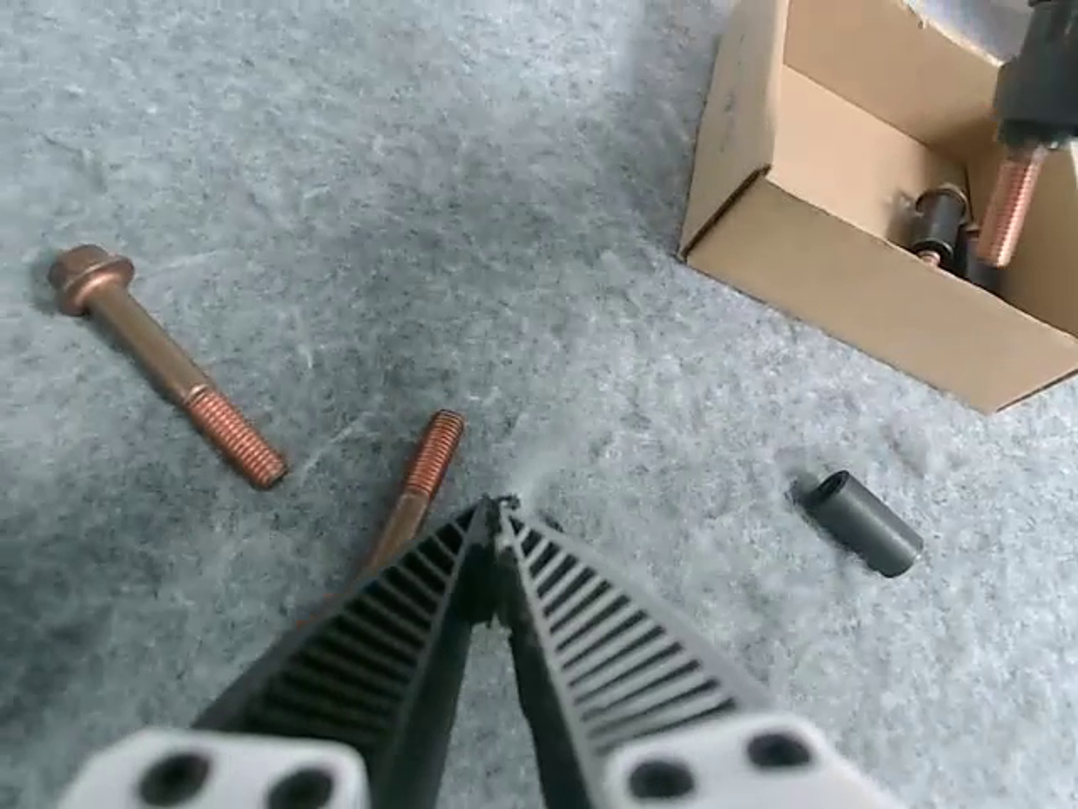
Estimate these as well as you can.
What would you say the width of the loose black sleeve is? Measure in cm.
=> approx. 1.8cm
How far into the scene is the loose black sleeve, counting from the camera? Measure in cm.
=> approx. 24.3cm
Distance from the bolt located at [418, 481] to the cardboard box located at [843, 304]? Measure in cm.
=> approx. 17.2cm
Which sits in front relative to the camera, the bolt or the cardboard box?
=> the bolt
